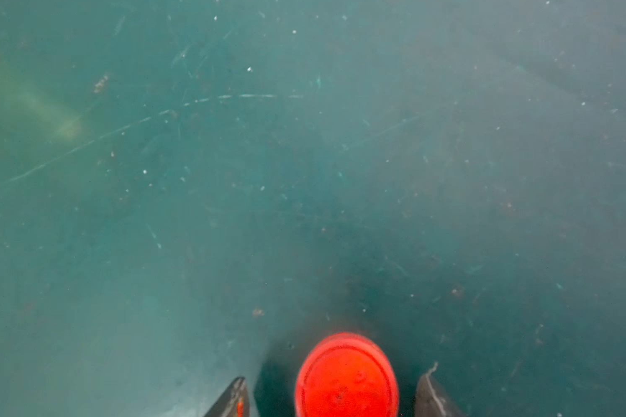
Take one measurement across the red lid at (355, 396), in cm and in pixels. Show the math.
Physical span ≈ 3.2 cm
Endpoints: (295, 396), (398, 396)
Span in pixels = 398 - 295 = 103 px
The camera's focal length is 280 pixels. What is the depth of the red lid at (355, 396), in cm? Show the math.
Distance from the camera = focal length · physical span / span in pixels = 280 · 3.2 / 103 = 8.7 cm
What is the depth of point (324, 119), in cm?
12.8
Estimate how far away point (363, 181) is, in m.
0.12
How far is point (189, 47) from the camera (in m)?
0.14
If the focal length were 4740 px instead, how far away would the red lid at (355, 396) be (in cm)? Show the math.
Distance from the camera = focal length · physical span / span in pixels = 4740 · 3.2 / 103 = 147.3 cm
